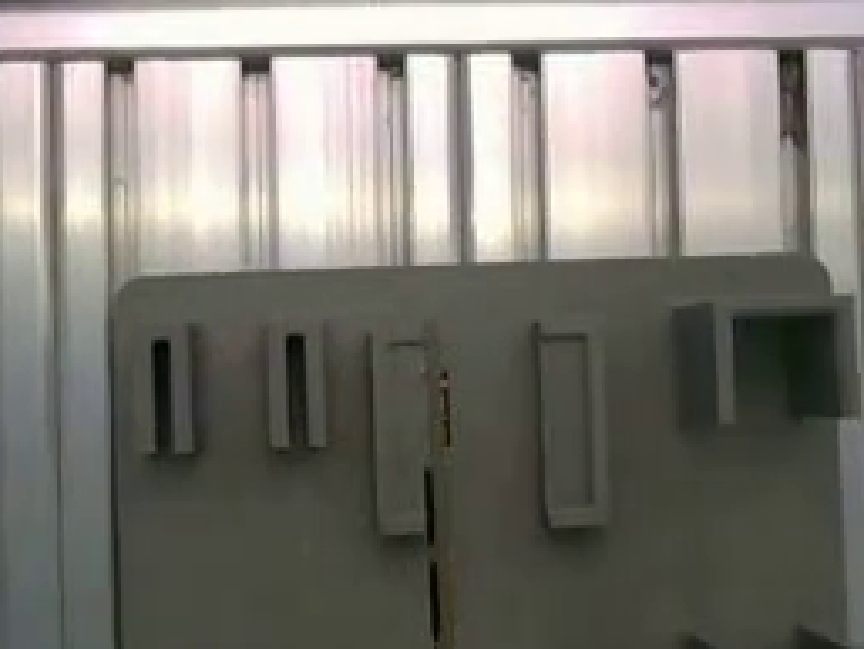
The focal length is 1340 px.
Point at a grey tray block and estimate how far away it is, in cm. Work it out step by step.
Pixel: (630, 539)
Edge pixels: (122, 617), (841, 593)
Size in pixels = √((841 − 122)² + (617 − 593)²) = 719 px
True size ≈ 20.7 cm
Depth = focal length × true size ÷ size in pixels = 1340 × 20.7 ÷ 719 = 38.6 cm
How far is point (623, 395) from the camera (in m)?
0.382
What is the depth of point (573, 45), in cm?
39.5
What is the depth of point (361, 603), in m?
0.379
